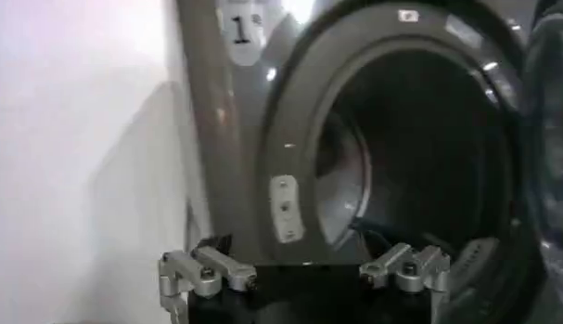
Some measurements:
Operator: The surface at (125, 132) and the surface at (385, 12): distance? Report lengths in centimetres. Just the number.
Robot: 94.9
Operator: If I'm looking through this camera, how far away is the surface at (147, 312)? Report lengths in centimetres. Just the number.
Robot: 103.1
Operator: which is nearer, the surface at (125, 132) or the surface at (385, 12)
Robot: surface at (385, 12)
Operator: what is distance of the surface at (215, 63) to the camera
Report lengths in centimetres. Just the number.
Robot: 37.3
Operator: Which is further off, the surface at (173, 188) or the surface at (462, 275)?
Robot: surface at (173, 188)
Operator: Estimate the camera's range to the surface at (292, 231). Report lengths in centimetres. Just the number.
Robot: 39.1
Operator: For the log: distance between the surface at (215, 63) and the surface at (292, 231)? Report lengths in centimetres. Just the number.
Robot: 22.8
